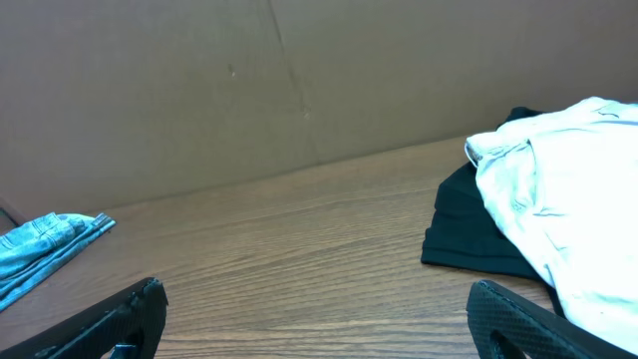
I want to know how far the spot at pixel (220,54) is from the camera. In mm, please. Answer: Approximately 553 mm.
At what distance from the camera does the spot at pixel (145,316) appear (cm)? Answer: Approximately 8.4 cm.
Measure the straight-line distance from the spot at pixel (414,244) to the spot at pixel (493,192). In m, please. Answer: Approximately 0.113 m.
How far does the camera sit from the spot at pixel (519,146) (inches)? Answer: Approximately 15.9 in.
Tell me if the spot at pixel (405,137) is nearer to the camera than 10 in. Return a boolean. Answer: False
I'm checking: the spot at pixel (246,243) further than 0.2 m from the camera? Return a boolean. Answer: True
